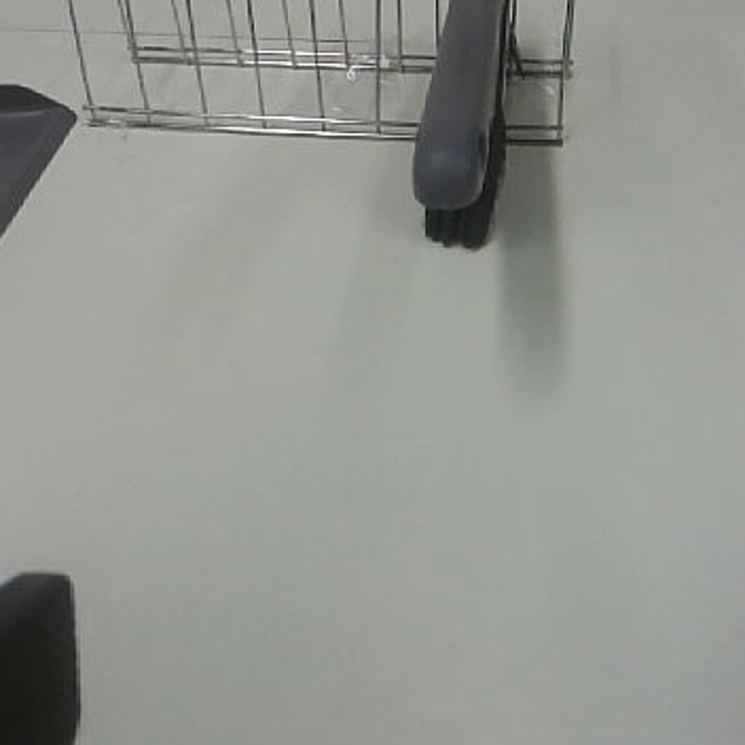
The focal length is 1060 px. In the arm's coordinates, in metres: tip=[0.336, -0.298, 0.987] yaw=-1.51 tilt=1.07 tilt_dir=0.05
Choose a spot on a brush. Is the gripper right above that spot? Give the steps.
Brush: pixel (458, 77)
Where the gripper would land: below the picture
Error right in the picture ≈ 0.024 m
Error up in the picture ≈ 0.363 m
Picture right, in the arm's axes = (cos(yaw), sin(yaw)) = (cos(-1.51), sin(-1.51)) = (0.061, -0.998)
Picture up, in the arm's axes = (-sin(yaw), cos(yaw)) = (0.998, 0.061)
Move = error right × picture right + error up × picture up = 0.024 × (0.061, -0.998) + 0.363 × (0.998, 0.061) = (0.364, -0.002) m
New position = tip + move = (0.336, -0.298) + (0.364, -0.002) = (0.700, -0.300) m
Length of the move = √(0.364² + (-0.002)²) = 0.364 m
Lined up (within 0.02 m)? 0.364 ≥ 0.02, so no
